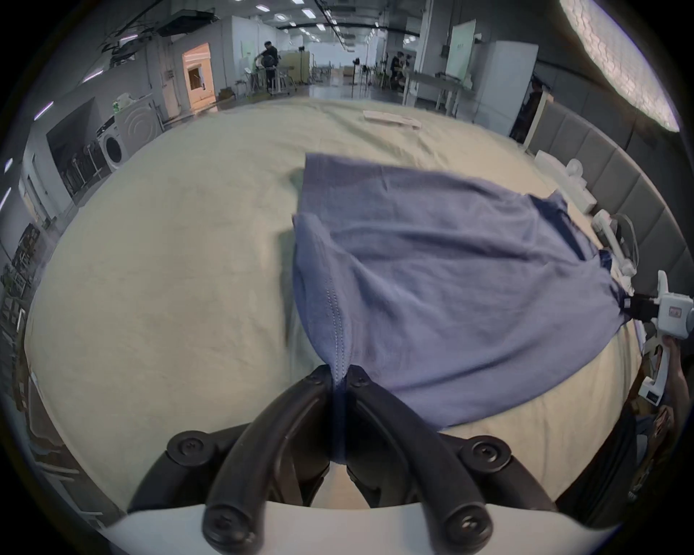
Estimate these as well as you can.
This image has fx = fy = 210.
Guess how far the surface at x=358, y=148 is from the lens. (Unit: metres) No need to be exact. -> around 0.31 metres
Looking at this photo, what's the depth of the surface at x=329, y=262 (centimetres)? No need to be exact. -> around 14 centimetres
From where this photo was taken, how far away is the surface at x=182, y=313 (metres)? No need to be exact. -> around 0.14 metres
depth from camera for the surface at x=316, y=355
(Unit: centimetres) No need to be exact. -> around 13 centimetres
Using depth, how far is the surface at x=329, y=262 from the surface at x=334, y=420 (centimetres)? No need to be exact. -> around 10 centimetres
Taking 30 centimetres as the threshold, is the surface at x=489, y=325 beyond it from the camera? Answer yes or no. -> no
